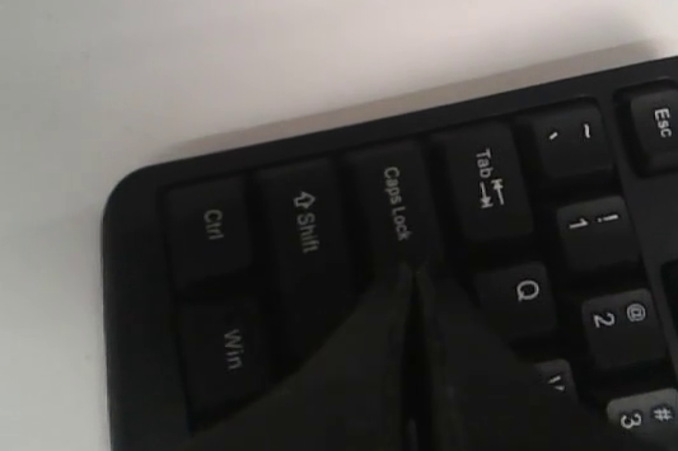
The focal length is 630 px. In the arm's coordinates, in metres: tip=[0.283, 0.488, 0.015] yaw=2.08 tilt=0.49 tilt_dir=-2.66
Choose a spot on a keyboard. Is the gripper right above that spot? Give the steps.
Keyboard: at (598, 207)
Where the gripper would land: (410, 330)
Offset right in the image ≈ 0.036 m
Offset up in the image ≈ 0.026 m
Image right, in the arm's axes = (cos(yaw), sin(yaw)) = (cos(2.08), sin(2.08)) = (-0.487, 0.873)
Image up, in the arm's axes = (-sin(yaw), cos(yaw)) = (-0.873, -0.487)
Move = offset right × image right + offset up × image up = 0.036 × (-0.487, 0.873) + 0.026 × (-0.873, -0.487) = (-0.040, 0.019) m
Goal = tip + move = (0.283, 0.488) + (-0.040, 0.019) = (0.243, 0.507) m
Distance to move = √((-0.040)² + 0.019²) = 0.044 m
Lined up (within 0.02 m)? 0.044 ≥ 0.02, so no
